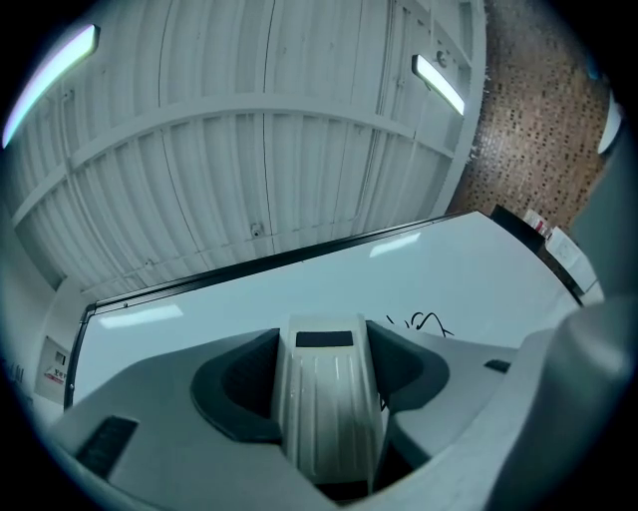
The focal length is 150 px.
In this image, the depth of the spot at column 422, row 146 is roughly 153cm.
The spot at column 394, row 204 is at a depth of 202cm.
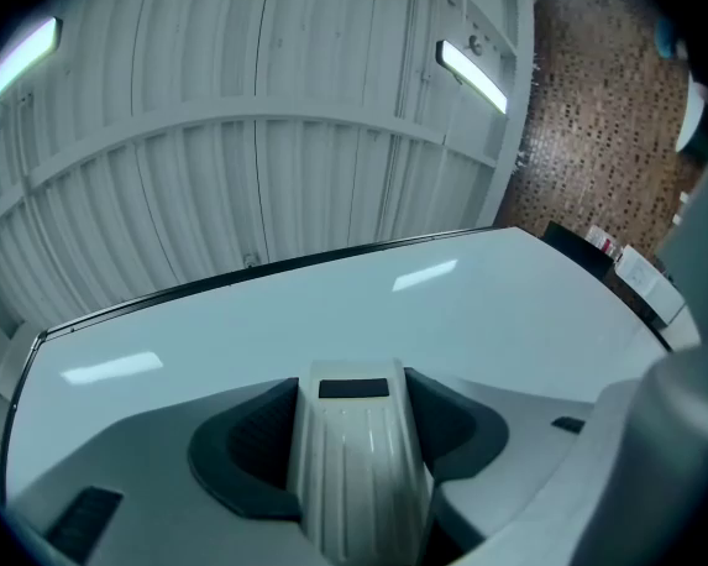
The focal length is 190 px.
In this image, the depth of the spot at column 282, row 232 is roughly 133cm.
The spot at column 391, row 425 is at a depth of 7cm.
